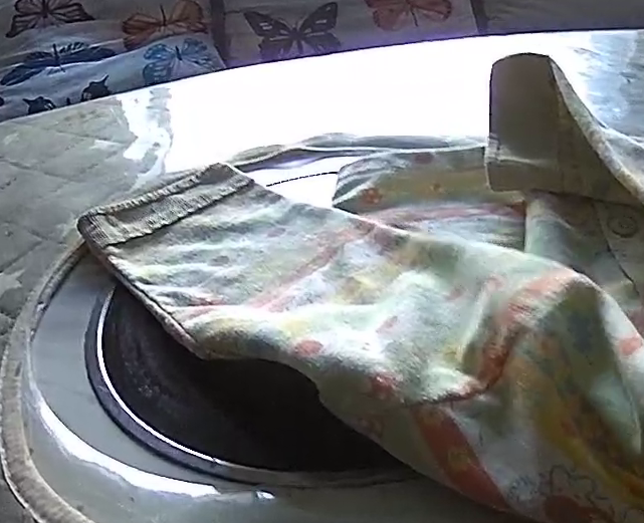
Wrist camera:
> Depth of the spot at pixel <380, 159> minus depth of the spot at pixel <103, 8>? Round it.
approximately -127 cm
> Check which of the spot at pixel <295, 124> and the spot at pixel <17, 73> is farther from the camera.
the spot at pixel <17, 73>
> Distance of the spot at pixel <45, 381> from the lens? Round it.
approximately 30 cm
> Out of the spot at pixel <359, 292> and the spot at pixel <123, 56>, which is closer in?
the spot at pixel <359, 292>
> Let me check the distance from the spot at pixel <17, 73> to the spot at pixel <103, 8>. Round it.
approximately 25 cm
